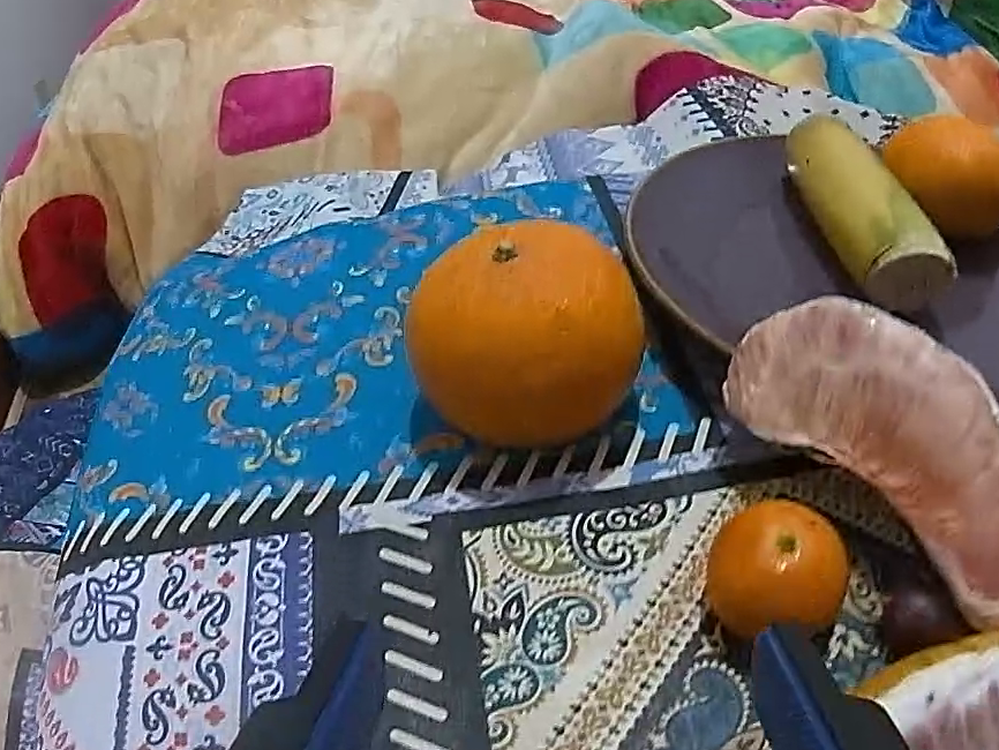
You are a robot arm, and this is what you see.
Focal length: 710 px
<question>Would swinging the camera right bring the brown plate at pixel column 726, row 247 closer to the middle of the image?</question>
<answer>yes</answer>
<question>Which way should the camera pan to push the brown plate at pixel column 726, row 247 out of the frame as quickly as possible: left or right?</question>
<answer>left</answer>
